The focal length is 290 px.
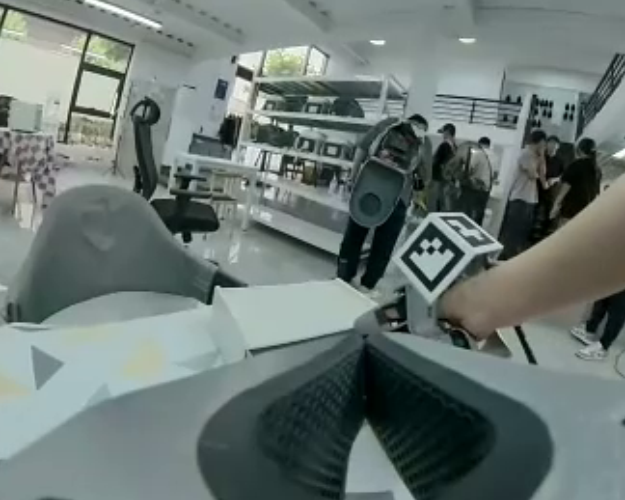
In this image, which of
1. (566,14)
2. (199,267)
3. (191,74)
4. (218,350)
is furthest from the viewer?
(191,74)

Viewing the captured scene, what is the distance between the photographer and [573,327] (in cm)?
209.9

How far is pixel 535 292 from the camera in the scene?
0.722 feet

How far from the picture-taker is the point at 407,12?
250.7 centimetres

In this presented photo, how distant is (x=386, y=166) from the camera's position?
182.9 centimetres

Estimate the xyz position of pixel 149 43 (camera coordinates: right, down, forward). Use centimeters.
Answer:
(-319.4, -364.0, 432.0)

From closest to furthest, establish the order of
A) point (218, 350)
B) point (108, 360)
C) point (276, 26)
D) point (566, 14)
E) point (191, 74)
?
point (108, 360) → point (218, 350) → point (566, 14) → point (276, 26) → point (191, 74)

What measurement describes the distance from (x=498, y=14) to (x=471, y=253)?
3.32 meters

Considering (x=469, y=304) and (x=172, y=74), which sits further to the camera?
(x=172, y=74)

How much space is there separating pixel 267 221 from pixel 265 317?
10.754 ft

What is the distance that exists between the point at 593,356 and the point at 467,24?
3.33 meters

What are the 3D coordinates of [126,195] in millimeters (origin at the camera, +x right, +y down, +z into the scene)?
(-503, -127, 726)

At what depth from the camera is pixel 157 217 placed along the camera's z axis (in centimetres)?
78.2

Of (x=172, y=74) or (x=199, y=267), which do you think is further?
(x=172, y=74)

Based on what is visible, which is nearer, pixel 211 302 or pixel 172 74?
pixel 211 302

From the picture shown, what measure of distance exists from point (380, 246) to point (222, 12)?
4.21 m

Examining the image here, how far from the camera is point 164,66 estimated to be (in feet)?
15.33

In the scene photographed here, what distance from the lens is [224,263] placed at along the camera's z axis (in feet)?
8.04

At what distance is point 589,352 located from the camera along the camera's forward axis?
5.560 ft

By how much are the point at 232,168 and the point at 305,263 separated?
1.28 meters

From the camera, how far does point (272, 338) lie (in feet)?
1.25

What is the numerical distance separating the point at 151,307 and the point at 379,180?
5.055 feet

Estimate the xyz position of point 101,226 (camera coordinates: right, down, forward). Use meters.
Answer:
(-0.535, -0.039, 0.676)
